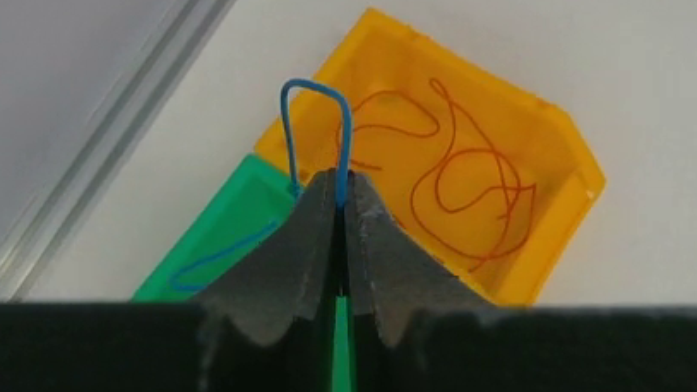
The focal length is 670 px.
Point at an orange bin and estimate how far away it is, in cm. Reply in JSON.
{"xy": [483, 170], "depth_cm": 44.4}
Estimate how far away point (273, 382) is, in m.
0.046
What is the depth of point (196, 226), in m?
0.378
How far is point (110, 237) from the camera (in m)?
0.464
